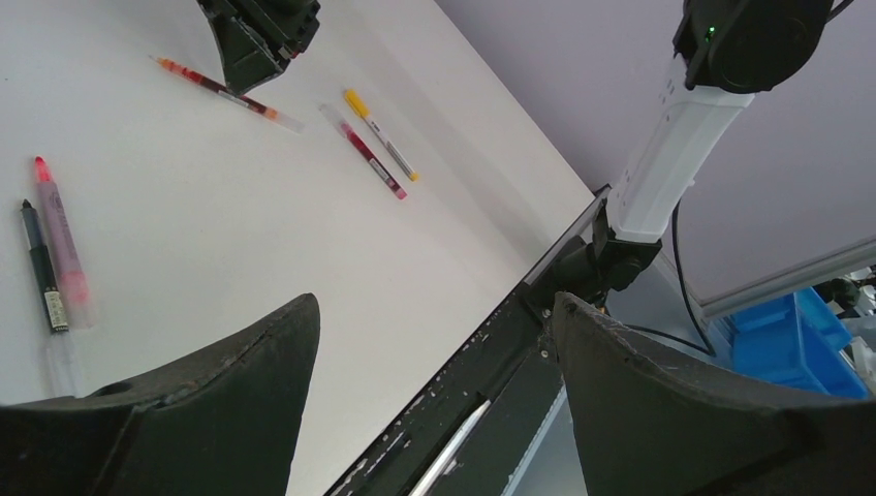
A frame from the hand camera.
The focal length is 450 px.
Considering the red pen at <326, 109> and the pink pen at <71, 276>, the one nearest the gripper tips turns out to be the pink pen.
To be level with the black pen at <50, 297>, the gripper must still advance 3 inches.
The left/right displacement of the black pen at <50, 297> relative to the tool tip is 10 inches to the left.
